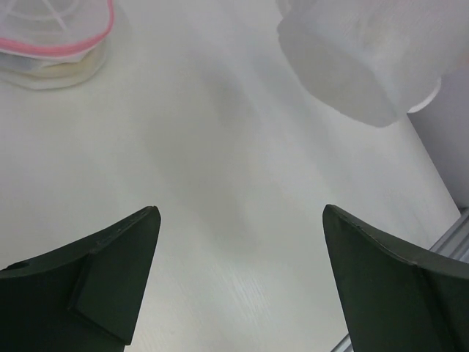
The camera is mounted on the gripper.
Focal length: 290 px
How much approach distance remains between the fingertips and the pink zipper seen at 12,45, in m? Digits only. 0.199
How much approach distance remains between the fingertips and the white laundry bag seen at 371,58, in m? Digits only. 0.140
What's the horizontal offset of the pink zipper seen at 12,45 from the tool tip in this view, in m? 0.230 to the left
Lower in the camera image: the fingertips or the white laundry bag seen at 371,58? the fingertips
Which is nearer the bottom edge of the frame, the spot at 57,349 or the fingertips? the spot at 57,349
